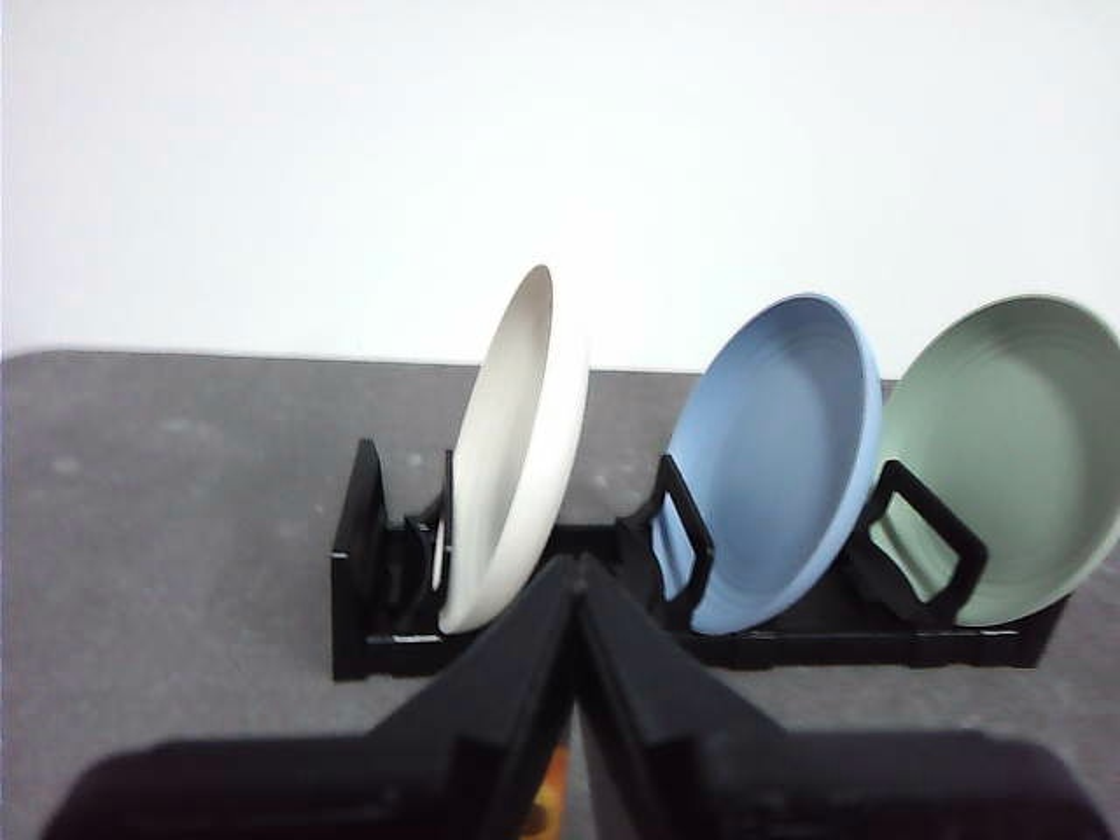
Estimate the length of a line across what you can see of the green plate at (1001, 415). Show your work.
True size ≈ 19.7 cm
Opposite edges: (1000, 301), (1000, 622)
Size in pixels = 622 − 301 = 321 px
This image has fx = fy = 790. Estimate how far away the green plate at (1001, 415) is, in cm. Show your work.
Depth = focal length × true size / size in pixels = 790 × 19.7 / 321 = 48.5 cm
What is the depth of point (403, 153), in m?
0.70
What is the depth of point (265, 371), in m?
0.73
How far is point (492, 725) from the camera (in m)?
0.08
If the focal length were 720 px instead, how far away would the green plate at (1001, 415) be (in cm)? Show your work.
Depth = focal length × true size / size in pixels = 720 × 19.7 / 321 = 44.2 cm
